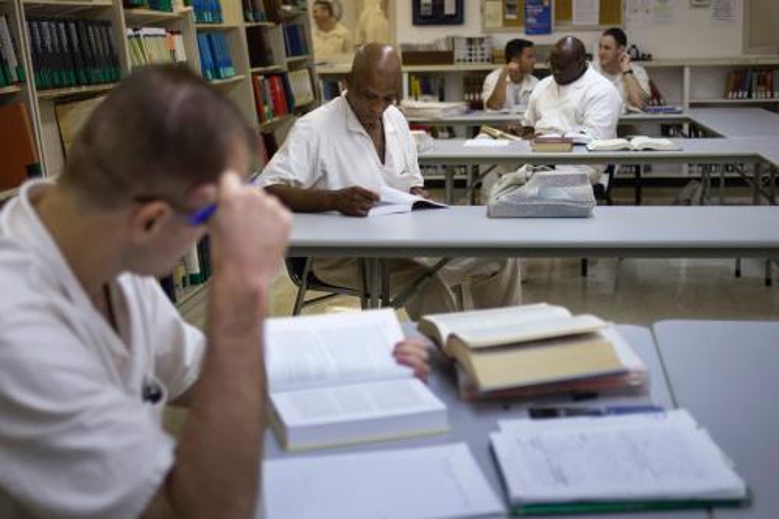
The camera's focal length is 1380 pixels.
### Can u tell how long the gray bag is
36 cm

### How far back from the lens is the gray bag?
476 cm

